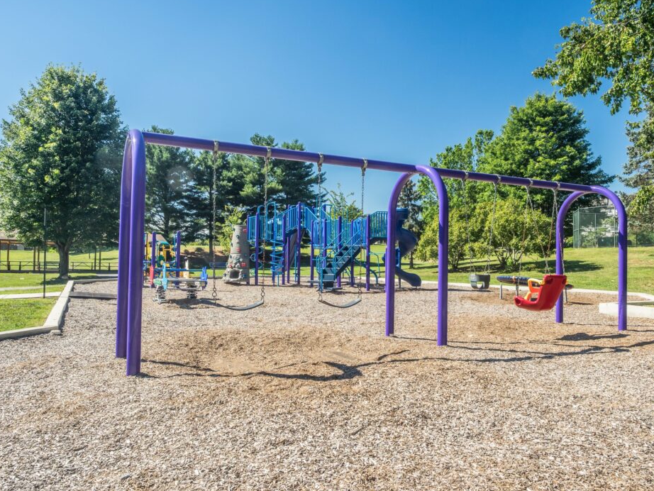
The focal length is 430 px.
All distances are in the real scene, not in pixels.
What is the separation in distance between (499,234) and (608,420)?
21.5 metres

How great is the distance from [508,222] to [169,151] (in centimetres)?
2889

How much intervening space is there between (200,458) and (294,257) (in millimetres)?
20646

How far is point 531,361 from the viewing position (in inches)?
204

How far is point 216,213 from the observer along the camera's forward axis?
3973 centimetres

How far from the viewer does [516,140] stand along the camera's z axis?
3499cm

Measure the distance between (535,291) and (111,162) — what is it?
71.4ft

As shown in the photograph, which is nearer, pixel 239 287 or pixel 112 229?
pixel 239 287

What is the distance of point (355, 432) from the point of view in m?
3.10

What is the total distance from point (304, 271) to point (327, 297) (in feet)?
69.9

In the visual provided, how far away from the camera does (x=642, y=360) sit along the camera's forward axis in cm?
524

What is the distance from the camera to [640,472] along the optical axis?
2.51 metres

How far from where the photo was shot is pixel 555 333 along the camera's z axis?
23.1 ft

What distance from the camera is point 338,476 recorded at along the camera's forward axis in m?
2.49

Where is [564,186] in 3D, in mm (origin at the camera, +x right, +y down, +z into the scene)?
(4180, -1030, 7482)

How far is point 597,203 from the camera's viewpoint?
4818cm

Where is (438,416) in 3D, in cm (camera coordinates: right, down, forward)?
(89, 135, 339)

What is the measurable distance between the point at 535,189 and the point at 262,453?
36.9m

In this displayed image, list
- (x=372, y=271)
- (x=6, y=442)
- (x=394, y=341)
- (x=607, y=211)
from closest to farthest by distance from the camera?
(x=6, y=442)
(x=394, y=341)
(x=372, y=271)
(x=607, y=211)

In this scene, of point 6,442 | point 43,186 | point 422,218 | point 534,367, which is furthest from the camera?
point 422,218

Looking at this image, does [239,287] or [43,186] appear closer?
[239,287]

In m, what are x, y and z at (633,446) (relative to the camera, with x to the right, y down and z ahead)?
(2.09, 1.37, 2.87)
